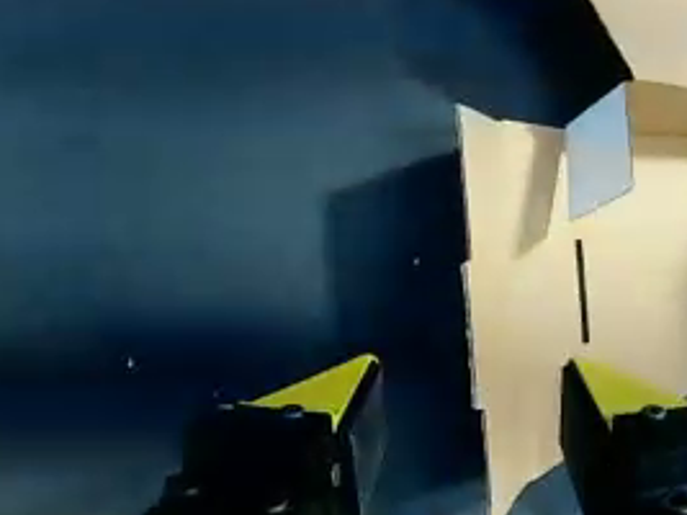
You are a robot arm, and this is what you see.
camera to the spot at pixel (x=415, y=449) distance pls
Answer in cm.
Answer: ~18.7cm
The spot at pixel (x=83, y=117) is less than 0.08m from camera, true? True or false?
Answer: false
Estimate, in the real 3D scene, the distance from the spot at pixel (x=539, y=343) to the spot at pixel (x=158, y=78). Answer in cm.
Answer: ~16.3cm
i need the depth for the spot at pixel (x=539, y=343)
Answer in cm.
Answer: ~19.6cm
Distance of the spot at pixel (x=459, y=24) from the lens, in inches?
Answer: ~7.4in
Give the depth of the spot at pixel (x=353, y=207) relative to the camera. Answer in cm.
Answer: ~17.8cm
